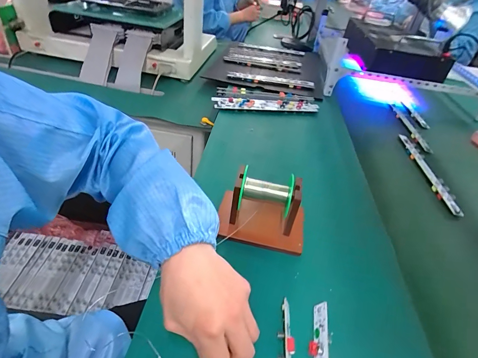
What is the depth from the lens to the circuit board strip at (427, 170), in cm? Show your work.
Edge pixels: (400, 134), (460, 217)
Actual span parallel to the image plane ≈ 23.6 cm
Apparent span = √((460 - 400)² + (217 - 134)²) = 102 px
Focal length ≈ 280 px
Depth = focal length × actual span / apparent span = 280 × 23.6 / 102 = 64.8 cm
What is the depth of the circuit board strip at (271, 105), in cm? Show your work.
Edge pixels: (214, 103), (318, 108)
Actual span parallel to the image plane ≈ 30.1 cm
Apparent span = √((318 - 214)² + (108 - 103)²) = 104 px
Depth = focal length × actual span / apparent span = 280 × 30.1 / 104 = 81.0 cm
